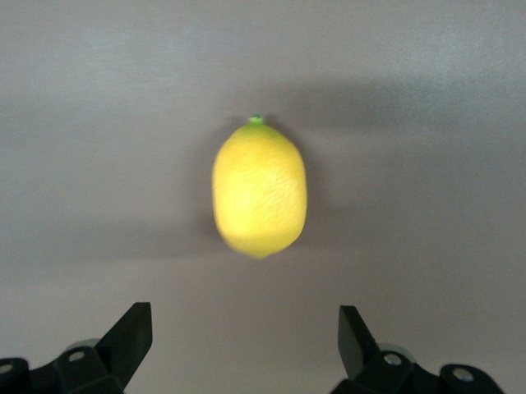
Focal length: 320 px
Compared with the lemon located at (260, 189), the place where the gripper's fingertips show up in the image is lower.
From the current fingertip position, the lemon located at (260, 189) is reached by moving 0.008 metres to the right, 0.067 metres up and 0.021 metres forward.
